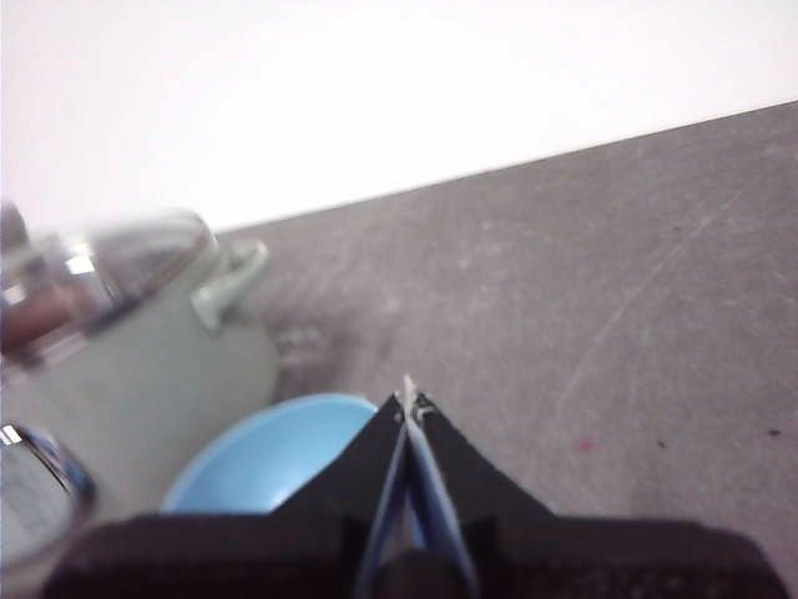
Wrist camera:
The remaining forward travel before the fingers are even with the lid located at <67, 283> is 29 cm.
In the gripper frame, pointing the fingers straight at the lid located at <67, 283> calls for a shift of 26 cm left and 8 cm down.
